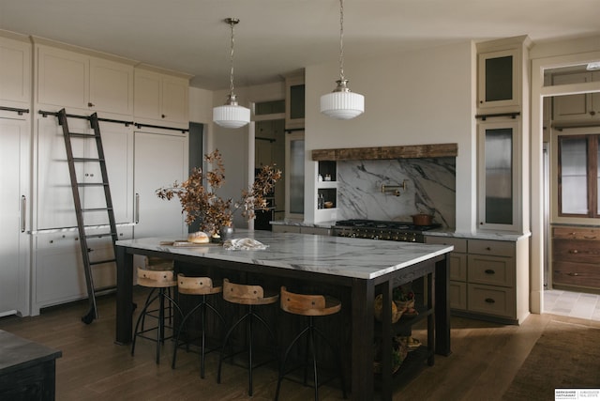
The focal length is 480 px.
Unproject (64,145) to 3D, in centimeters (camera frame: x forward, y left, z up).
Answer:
(522, 258, 61)

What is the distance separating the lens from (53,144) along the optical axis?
5.14 meters

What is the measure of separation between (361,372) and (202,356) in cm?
134

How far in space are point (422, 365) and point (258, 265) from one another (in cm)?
150

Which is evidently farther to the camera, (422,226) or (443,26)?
(422,226)

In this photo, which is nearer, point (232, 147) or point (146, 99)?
point (146, 99)

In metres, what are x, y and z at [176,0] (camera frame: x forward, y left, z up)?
(3.94, 1.02, 1.65)

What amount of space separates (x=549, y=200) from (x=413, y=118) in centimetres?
234

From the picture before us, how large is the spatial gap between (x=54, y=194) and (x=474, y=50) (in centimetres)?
473

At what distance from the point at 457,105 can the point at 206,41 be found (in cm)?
273

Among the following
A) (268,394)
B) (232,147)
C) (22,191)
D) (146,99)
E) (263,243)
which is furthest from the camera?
(232,147)

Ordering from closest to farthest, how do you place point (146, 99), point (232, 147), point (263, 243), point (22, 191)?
point (263, 243) → point (22, 191) → point (146, 99) → point (232, 147)

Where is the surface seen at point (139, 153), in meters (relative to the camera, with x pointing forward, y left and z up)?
(6.04, 2.04, 0.59)

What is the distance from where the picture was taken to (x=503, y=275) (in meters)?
4.70

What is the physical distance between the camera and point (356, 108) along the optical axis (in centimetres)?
352

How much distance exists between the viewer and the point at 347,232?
5.52 meters

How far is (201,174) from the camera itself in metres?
4.05

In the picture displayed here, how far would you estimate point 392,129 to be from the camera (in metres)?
5.47

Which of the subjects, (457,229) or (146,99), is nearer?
(457,229)

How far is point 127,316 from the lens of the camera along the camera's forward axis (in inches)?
160

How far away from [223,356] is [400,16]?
3.27 meters

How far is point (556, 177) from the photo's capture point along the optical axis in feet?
20.4

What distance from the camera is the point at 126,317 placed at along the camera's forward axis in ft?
13.3
